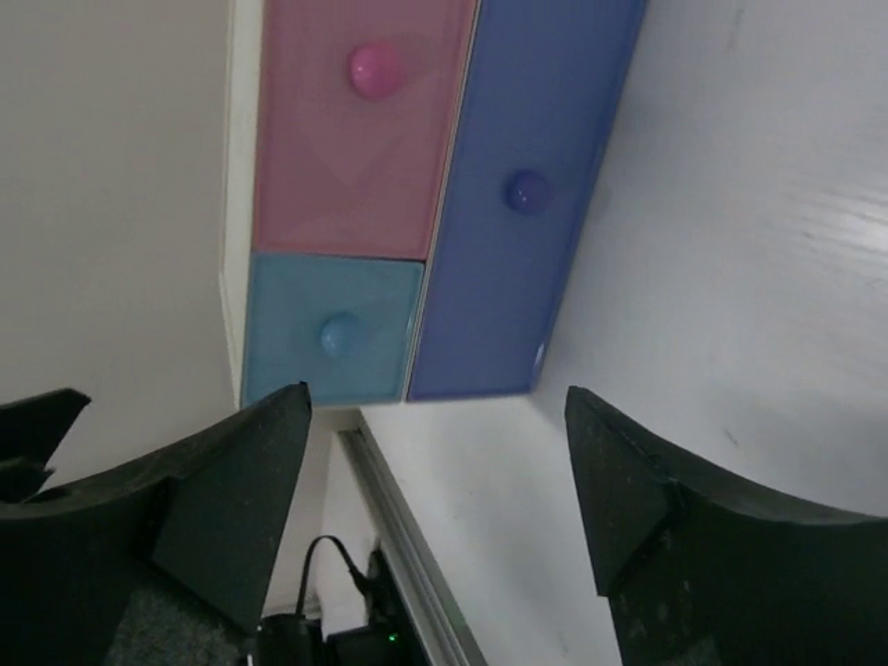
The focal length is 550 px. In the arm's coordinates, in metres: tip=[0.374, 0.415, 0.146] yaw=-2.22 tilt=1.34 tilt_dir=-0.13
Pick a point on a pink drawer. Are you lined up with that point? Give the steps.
Pink drawer: pixel (362, 75)
Where the gripper would land if lowered vertically: (736, 400)
Error right in the image ≈ -0.050 m
Error up in the image ≈ 0.123 m
Image right, in the arm's axes = (cos(yaw), sin(yaw)) = (cos(-2.22), sin(-2.22)) = (-0.605, -0.797)
Image up, in the arm's axes = (-sin(yaw), cos(yaw)) = (0.797, -0.605)
Move = error right * image right + error up * image up = -0.050 * (-0.605, -0.797) + 0.123 * (0.797, -0.605) = (0.128, -0.035) m
New position = tip + move = (0.374, 0.415) + (0.128, -0.035) = (0.502, 0.380) m
Distance to move = sqrt(0.128^2 + (-0.035)^2) = 0.133 m
Lined up (within 0.02 m)? 0.133 >= 0.02, so no
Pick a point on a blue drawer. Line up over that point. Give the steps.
Blue drawer: pixel (550, 61)
Where the gripper would land if lowered vertically: (736, 400)
Error right in the image ≈ -0.043 m
Error up in the image ≈ 0.148 m
Image right, in the arm's axes = (cos(yaw), sin(yaw)) = (cos(-2.22), sin(-2.22)) = (-0.605, -0.797)
Image up, in the arm's axes = (-sin(yaw), cos(yaw)) = (0.797, -0.605)
Move = error right * image right + error up * image up = -0.043 * (-0.605, -0.797) + 0.148 * (0.797, -0.605) = (0.144, -0.055) m
New position = tip + move = (0.374, 0.415) + (0.144, -0.055) = (0.518, 0.360) m
Distance to move = sqrt(0.144^2 + (-0.055)^2) = 0.154 m
Lined up before moving (within 0.02 m)? 0.154 >= 0.02, so no
